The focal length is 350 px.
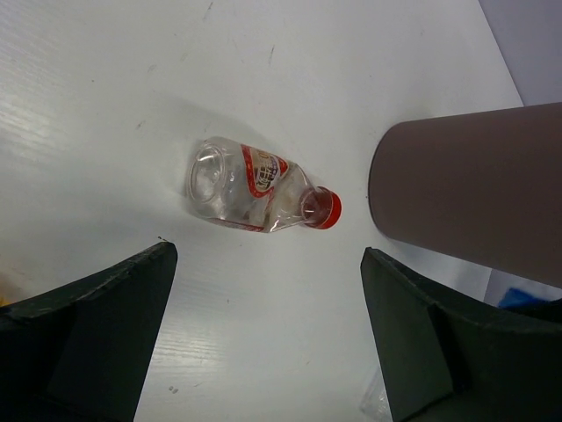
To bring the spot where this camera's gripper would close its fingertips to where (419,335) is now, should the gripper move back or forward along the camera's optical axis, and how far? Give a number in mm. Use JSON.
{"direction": "back", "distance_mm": 61}

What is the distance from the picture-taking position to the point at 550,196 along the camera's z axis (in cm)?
27.4

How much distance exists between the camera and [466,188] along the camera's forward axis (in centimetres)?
32.6

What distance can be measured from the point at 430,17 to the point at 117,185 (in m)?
0.456

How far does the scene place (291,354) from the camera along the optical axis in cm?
37.1

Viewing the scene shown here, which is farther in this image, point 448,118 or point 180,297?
point 448,118

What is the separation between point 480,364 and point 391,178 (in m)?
0.350

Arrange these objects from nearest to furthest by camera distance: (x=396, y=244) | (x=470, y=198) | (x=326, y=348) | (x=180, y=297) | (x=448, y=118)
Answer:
(x=180, y=297)
(x=470, y=198)
(x=448, y=118)
(x=326, y=348)
(x=396, y=244)

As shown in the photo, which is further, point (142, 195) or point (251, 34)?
point (251, 34)

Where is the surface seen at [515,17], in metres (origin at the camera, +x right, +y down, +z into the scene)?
(0.382, -0.320, 0.555)

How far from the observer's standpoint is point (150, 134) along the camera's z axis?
241mm

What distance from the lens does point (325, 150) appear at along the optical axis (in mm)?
360

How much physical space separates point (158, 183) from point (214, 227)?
0.194ft

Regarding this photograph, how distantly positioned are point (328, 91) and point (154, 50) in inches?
7.04

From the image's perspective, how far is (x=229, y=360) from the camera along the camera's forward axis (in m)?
0.317

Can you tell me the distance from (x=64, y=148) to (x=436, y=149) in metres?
0.330

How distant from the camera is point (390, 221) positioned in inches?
16.44

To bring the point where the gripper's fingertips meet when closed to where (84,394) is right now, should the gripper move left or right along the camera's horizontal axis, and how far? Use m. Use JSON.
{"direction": "left", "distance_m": 0.042}

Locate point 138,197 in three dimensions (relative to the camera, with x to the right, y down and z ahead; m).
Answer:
(-0.100, -0.012, 0.242)

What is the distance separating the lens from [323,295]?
0.392 meters

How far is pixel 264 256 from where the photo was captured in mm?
326

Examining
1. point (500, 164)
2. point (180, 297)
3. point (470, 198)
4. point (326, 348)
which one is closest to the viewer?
point (180, 297)

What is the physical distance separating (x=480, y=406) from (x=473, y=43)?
0.641 meters

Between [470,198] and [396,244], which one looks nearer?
[470,198]

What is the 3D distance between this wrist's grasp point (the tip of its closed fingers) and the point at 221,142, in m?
0.125

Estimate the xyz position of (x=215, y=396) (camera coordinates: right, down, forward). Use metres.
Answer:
(-0.060, 0.165, 0.312)

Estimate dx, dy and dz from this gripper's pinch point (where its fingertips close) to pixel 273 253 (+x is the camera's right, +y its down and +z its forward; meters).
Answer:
(-0.001, 0.021, 0.184)
